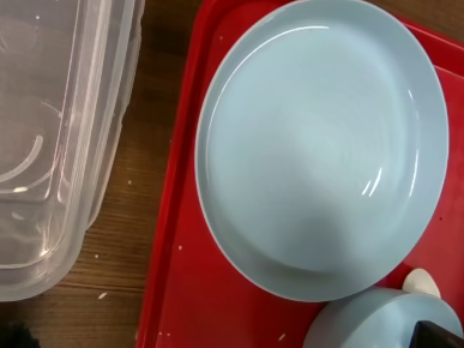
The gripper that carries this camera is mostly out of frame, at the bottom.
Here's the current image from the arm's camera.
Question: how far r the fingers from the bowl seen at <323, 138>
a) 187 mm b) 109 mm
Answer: a

